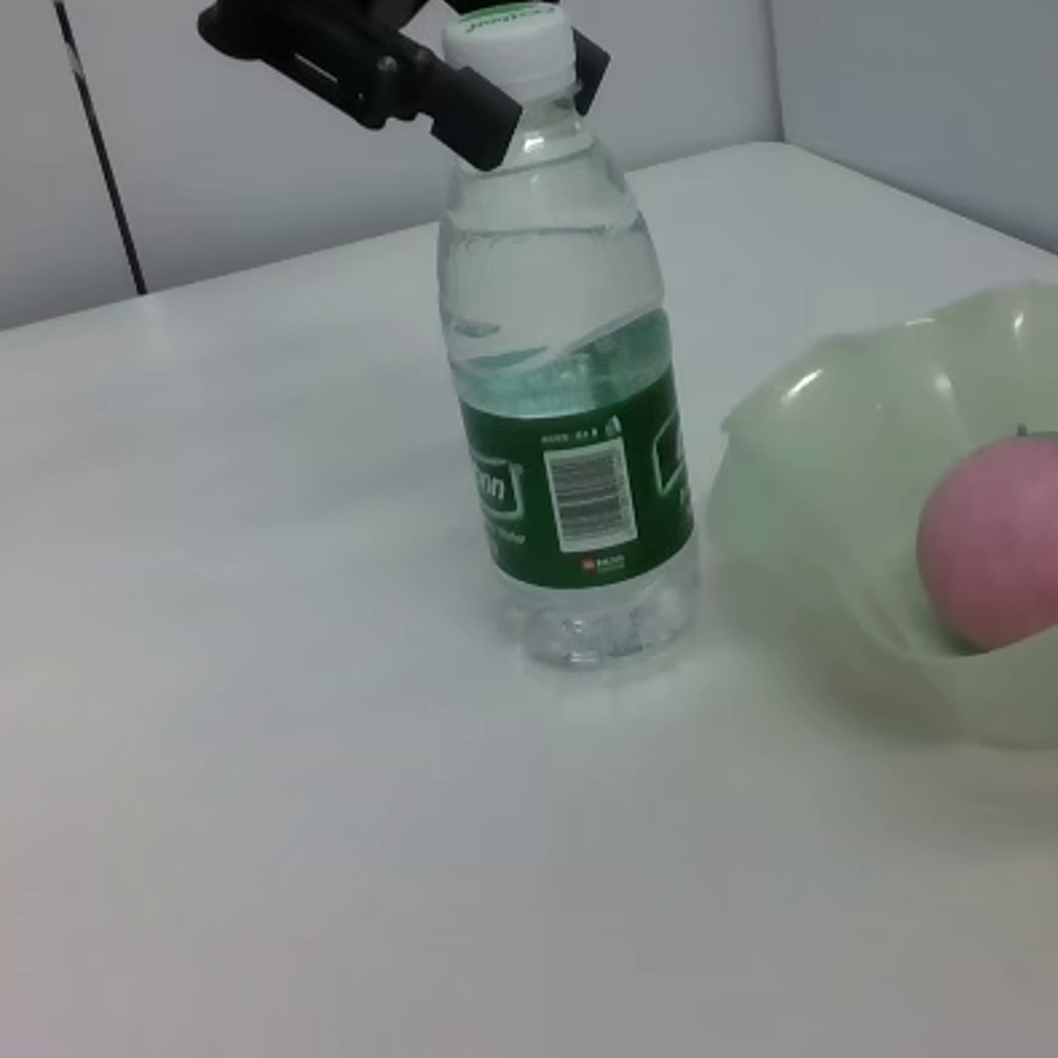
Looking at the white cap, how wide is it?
3.0 cm
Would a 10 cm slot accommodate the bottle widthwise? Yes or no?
Yes
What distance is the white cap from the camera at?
39.2 cm
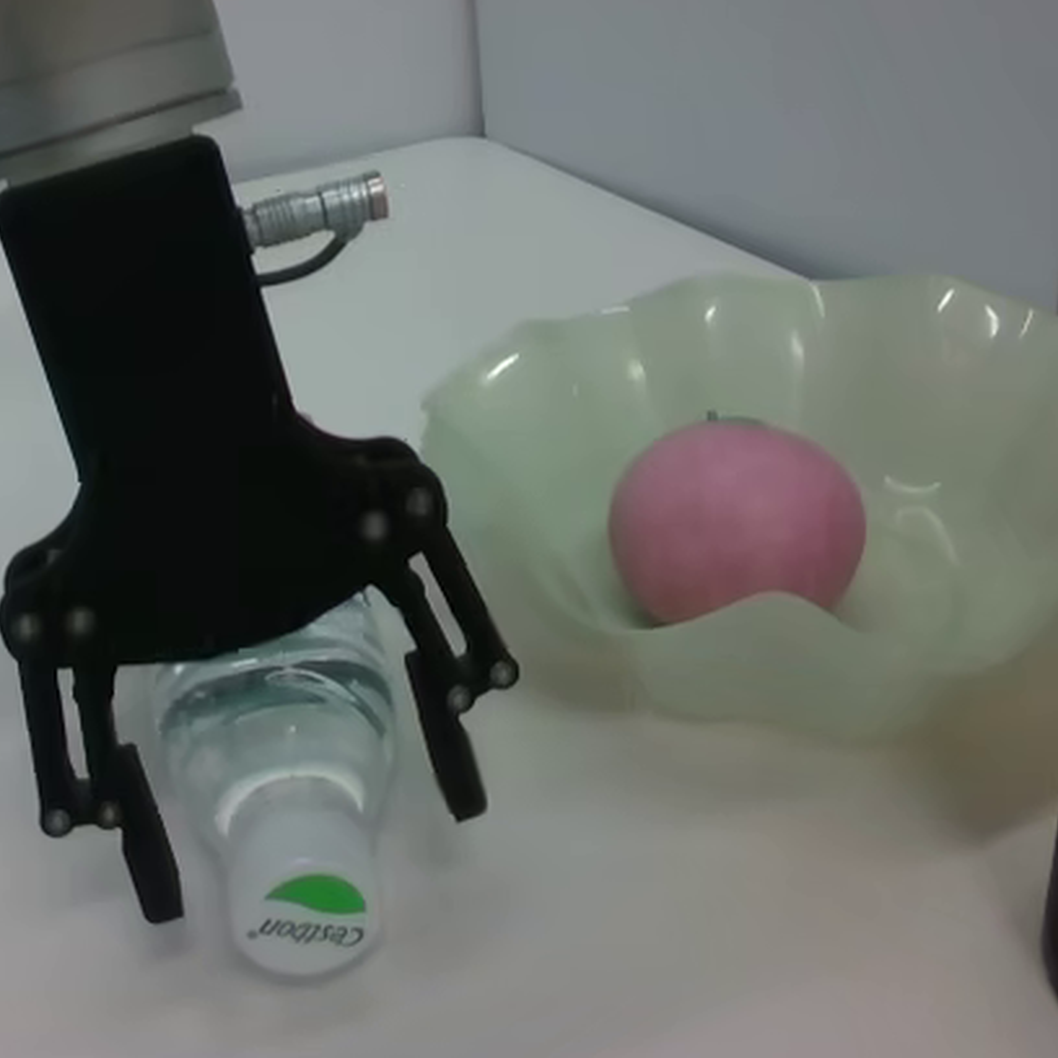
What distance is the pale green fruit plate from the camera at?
48.5 cm
